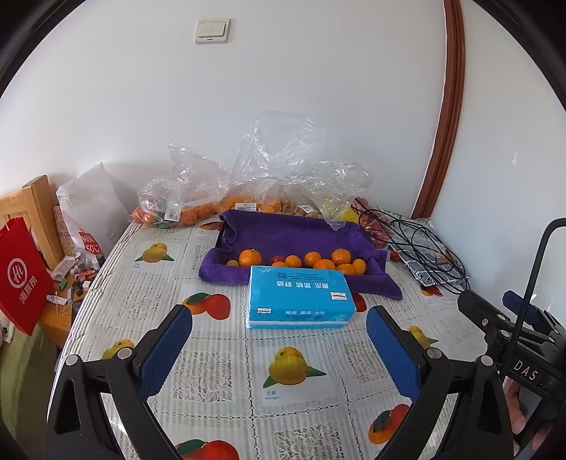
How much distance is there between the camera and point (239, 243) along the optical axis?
0.47 m

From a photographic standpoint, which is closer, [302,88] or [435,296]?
[435,296]

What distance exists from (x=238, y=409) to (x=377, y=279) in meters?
0.33

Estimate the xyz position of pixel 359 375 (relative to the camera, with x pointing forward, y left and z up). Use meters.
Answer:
(0.256, -0.115, -0.185)

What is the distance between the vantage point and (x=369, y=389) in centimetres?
23.7

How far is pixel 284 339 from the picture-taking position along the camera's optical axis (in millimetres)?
300

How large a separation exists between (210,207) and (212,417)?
47.4 cm

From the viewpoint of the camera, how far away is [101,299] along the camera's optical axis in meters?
0.28

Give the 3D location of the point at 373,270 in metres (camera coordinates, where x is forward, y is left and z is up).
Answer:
(0.415, -0.194, -0.051)

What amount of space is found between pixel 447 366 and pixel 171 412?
0.28 m

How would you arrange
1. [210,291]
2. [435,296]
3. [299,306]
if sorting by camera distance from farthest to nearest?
[435,296], [210,291], [299,306]

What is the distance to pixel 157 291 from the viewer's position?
33.0 centimetres

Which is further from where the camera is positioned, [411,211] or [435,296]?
[411,211]

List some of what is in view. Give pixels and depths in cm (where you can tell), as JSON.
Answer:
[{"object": "small red fruit", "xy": [394, 256], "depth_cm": 49.5}, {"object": "blue tissue pack", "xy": [299, 297], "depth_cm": 29.6}, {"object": "purple towel", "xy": [294, 234], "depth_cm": 52.9}, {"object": "red bag", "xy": [21, 280]}, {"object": "black cable", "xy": [425, 251]}, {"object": "wooden chair", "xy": [35, 212]}]

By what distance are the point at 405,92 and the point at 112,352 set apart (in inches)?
37.74

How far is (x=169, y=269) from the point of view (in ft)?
1.24

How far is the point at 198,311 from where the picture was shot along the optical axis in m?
0.32

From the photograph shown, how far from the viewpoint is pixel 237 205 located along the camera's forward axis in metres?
0.54
